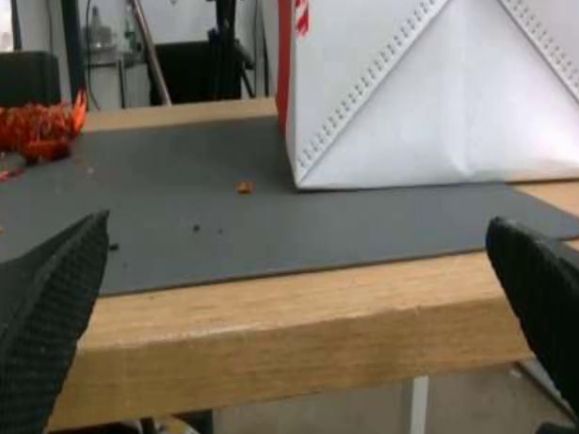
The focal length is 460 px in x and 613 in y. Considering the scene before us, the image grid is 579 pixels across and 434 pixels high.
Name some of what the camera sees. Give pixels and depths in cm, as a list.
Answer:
- bag (463, 26): 26.1 cm

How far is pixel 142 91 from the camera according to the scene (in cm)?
248.8

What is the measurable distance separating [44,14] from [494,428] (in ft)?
4.915

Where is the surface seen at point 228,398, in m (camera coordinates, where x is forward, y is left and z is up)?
(0.154, 0.021, -0.046)

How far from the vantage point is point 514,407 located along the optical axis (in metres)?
1.493

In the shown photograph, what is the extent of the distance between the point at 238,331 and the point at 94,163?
27.8cm

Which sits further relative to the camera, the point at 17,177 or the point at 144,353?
the point at 17,177

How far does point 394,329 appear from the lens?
0.159 meters

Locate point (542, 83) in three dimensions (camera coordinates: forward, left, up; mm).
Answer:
(267, -142, 57)

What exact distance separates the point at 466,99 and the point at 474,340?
0.137 m

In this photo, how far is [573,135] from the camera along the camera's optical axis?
271mm

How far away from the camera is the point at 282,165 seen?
0.339 metres

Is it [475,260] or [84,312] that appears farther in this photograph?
[475,260]

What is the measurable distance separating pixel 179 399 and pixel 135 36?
265.2cm

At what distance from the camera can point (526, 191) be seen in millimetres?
267

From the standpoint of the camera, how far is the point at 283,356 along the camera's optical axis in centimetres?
15.4

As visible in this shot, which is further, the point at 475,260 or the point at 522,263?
the point at 475,260

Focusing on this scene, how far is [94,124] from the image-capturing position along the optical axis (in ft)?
1.884
